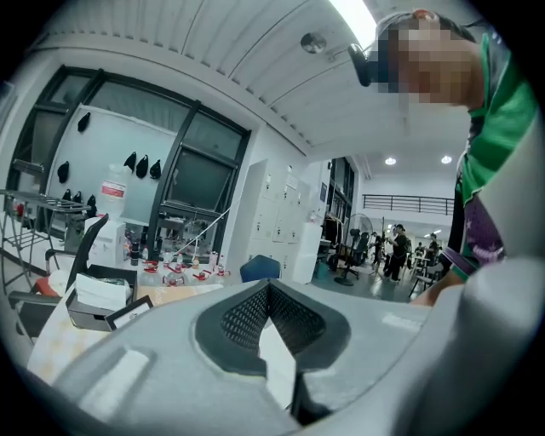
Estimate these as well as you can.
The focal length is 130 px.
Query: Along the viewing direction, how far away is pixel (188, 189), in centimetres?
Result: 167.3 centimetres
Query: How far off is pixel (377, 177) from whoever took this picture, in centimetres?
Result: 505.8 centimetres
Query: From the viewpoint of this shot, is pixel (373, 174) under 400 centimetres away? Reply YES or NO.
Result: NO
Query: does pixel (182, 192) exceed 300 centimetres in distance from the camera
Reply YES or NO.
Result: NO
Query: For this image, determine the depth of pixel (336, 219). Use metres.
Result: 3.394 metres
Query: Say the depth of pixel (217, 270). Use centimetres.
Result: 136.7 centimetres
